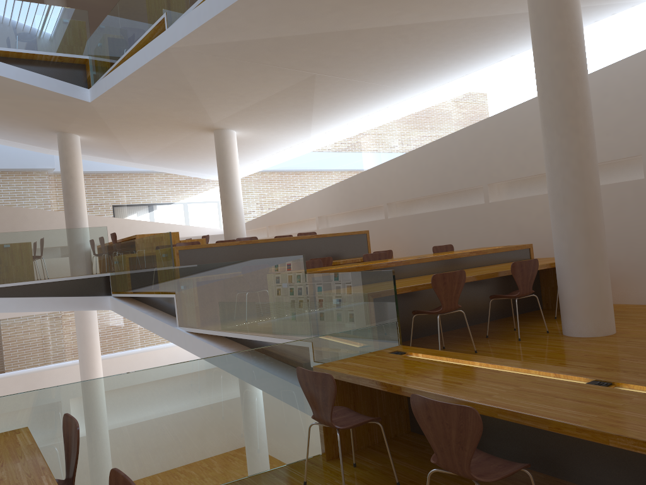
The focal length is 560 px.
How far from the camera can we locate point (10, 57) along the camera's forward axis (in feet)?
29.0

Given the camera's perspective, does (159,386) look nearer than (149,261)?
Yes

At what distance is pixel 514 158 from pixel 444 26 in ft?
6.82

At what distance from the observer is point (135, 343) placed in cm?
1390

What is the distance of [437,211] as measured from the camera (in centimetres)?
868

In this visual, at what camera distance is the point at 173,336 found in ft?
23.6

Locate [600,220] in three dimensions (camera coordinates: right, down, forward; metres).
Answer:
(2.38, -0.19, 4.79)

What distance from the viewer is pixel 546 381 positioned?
2703 mm

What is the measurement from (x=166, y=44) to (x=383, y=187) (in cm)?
444

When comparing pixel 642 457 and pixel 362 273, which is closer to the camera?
pixel 642 457

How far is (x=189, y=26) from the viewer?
617 cm

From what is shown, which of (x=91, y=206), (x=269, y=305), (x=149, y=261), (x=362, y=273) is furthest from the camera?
(x=91, y=206)

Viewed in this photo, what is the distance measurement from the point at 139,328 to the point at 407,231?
26.1 feet

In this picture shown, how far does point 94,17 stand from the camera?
12.7 meters

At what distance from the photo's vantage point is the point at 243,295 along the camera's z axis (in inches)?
228

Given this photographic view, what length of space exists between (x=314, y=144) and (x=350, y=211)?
1.80m

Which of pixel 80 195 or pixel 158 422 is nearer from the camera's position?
pixel 158 422

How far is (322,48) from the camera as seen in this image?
683 cm

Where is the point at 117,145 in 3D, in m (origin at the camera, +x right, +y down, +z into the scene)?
(-4.48, -2.11, 12.21)

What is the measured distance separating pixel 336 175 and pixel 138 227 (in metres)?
5.69

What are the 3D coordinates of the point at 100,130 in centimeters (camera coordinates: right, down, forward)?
(-437, -220, 1098)

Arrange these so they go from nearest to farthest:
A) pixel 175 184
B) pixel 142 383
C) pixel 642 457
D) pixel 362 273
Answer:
pixel 642 457, pixel 142 383, pixel 362 273, pixel 175 184

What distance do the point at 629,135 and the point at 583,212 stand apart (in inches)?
81.2
